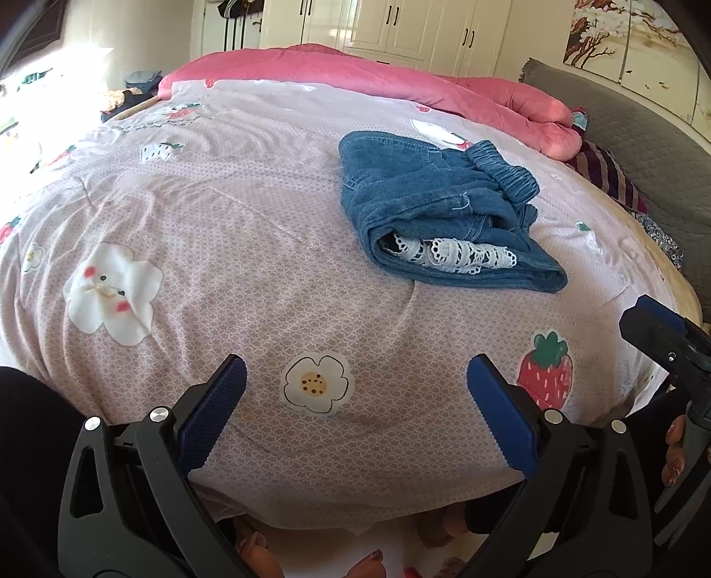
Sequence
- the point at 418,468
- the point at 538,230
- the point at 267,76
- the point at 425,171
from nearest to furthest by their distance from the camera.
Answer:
the point at 418,468, the point at 425,171, the point at 538,230, the point at 267,76

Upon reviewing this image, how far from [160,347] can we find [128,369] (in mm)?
25

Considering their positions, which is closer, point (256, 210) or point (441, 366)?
point (441, 366)

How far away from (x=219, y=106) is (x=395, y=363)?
0.587 meters

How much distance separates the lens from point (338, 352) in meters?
0.134

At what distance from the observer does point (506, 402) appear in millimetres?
74

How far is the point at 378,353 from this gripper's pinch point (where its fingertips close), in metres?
0.014

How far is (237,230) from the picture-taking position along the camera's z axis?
18.2 cm

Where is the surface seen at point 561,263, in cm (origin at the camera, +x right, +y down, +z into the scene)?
(21.3, -2.1, 22.2)

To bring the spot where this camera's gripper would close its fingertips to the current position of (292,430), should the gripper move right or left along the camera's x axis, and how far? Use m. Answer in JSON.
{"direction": "left", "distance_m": 0.029}

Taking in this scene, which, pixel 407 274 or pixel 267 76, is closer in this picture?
pixel 407 274

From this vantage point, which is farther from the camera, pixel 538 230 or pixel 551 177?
pixel 551 177

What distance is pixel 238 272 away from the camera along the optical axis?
0.516 feet

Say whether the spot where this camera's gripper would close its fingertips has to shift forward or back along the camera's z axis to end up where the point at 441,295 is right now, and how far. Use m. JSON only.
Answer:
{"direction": "forward", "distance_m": 0.037}

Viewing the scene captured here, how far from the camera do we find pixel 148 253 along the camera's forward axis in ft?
0.498

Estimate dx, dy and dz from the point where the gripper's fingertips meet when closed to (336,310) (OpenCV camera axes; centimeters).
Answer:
(-1.0, -2.0, 2.0)

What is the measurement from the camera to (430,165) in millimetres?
228

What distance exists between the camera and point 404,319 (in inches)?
5.94

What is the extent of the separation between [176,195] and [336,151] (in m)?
0.197

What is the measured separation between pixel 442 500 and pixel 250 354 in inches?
5.11

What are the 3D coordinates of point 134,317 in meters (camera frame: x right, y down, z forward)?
(-0.130, 0.020, 0.122)

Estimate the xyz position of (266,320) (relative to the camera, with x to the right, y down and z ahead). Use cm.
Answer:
(-4.7, 2.0, 14.0)

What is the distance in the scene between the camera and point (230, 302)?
143mm

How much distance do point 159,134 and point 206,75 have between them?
478mm

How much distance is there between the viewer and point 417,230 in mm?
155

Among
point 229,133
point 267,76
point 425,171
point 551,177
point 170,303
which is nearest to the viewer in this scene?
point 170,303

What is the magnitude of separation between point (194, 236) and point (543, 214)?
0.396m
